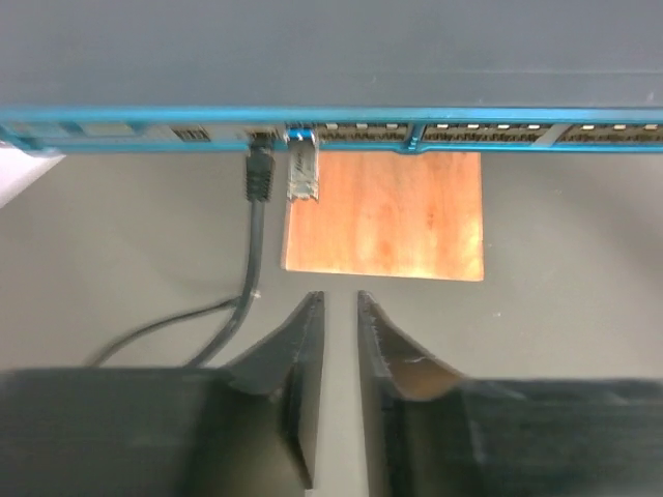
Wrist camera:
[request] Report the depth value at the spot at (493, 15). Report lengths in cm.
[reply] 18.3 cm
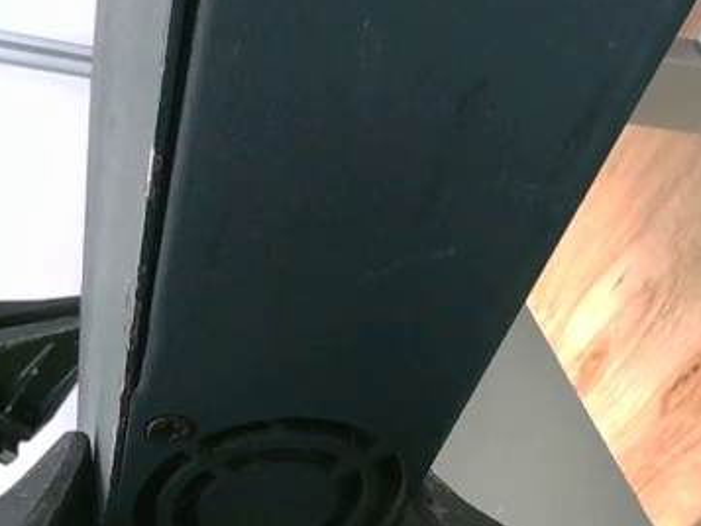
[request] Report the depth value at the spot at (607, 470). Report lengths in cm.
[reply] 44.9 cm
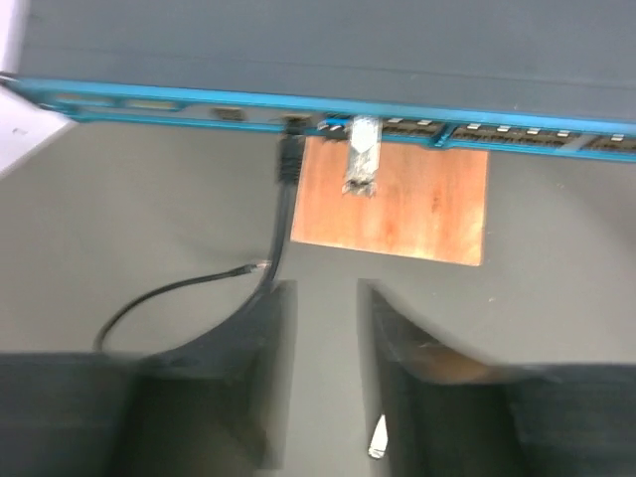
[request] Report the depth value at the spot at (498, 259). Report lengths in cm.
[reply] 46.2 cm
